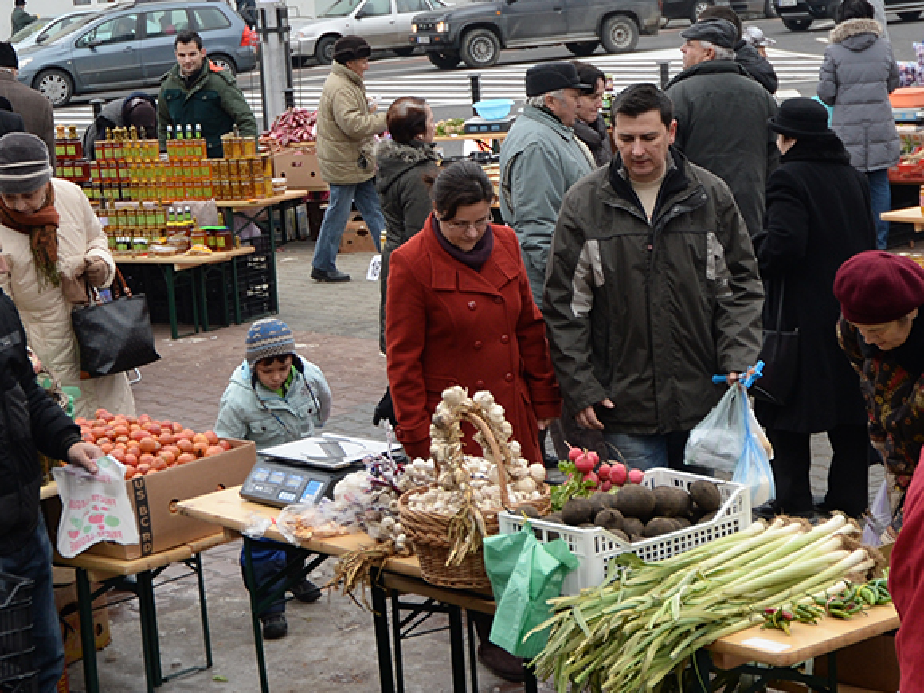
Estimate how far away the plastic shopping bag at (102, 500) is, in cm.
627.0
